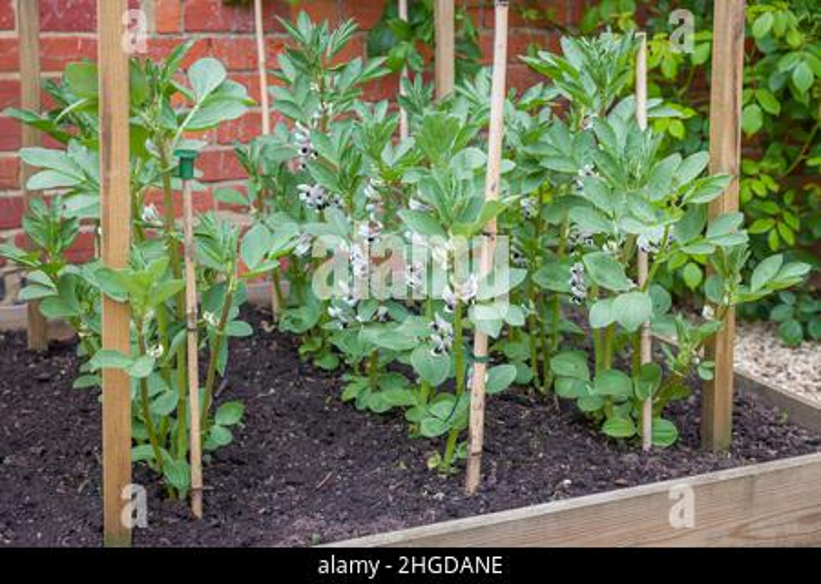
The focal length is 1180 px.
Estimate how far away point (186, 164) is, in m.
1.747
